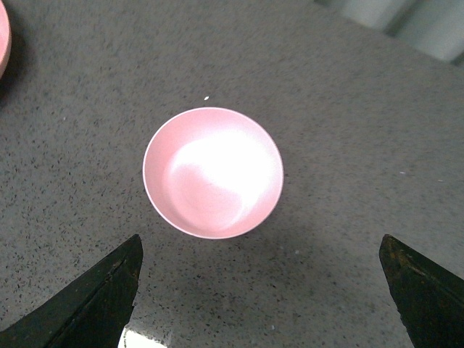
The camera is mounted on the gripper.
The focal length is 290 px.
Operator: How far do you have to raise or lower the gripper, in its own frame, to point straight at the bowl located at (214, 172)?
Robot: Down 0.072 metres
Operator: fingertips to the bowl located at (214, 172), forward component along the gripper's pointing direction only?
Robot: 0.180 metres
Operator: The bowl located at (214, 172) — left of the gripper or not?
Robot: Yes
